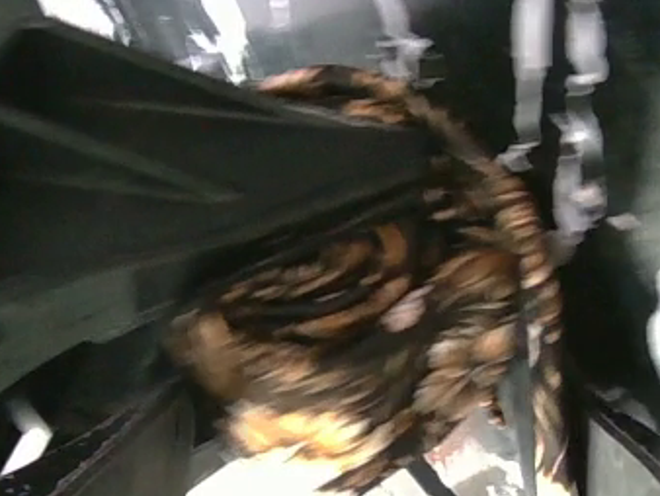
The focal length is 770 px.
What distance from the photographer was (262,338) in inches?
4.97

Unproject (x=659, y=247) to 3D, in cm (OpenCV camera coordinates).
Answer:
(4.4, 0.0, 10.0)

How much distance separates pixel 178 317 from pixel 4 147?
0.04m

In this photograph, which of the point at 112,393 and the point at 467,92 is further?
the point at 112,393

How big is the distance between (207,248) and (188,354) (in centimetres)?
2.2

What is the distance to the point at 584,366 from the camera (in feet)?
0.45

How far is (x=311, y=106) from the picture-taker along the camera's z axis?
0.14m

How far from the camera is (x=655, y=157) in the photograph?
0.09 meters

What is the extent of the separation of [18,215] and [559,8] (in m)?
0.09

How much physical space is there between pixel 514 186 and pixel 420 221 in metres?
0.02

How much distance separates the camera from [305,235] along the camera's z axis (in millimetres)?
130

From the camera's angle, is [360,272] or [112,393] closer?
[360,272]

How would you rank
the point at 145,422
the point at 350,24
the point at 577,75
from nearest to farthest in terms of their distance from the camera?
the point at 577,75 → the point at 145,422 → the point at 350,24

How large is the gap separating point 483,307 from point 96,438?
0.07 metres

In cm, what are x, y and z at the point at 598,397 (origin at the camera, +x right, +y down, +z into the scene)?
(4.8, 2.7, 13.2)

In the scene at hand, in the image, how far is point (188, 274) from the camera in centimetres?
12.4

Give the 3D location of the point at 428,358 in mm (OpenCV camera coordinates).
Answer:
(17, 19, 132)

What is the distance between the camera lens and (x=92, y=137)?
13.7 centimetres

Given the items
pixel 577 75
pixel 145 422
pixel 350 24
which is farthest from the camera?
pixel 350 24

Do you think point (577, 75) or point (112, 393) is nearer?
point (577, 75)

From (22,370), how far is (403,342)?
60mm

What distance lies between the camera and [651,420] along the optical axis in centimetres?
12.7

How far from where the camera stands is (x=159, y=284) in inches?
4.84
